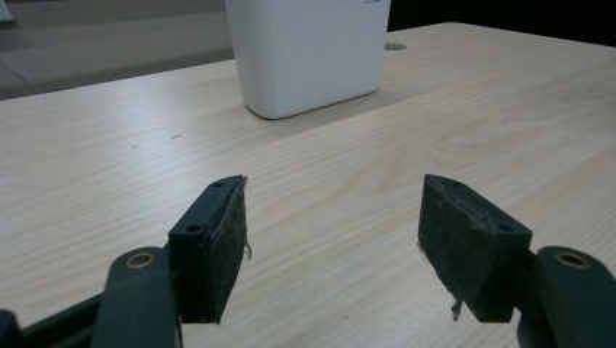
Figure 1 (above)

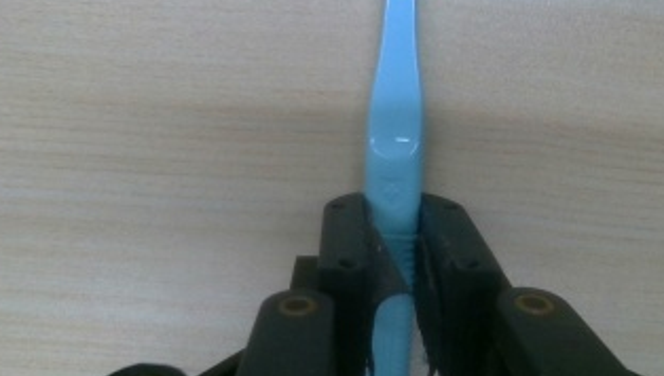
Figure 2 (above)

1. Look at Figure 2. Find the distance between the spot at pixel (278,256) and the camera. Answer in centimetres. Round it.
Approx. 12 centimetres.
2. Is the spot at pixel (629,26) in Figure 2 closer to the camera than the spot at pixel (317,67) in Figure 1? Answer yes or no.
Yes.
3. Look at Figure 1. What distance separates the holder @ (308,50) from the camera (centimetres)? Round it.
Approx. 26 centimetres.
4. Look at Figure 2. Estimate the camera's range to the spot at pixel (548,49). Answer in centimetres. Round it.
Approx. 10 centimetres.
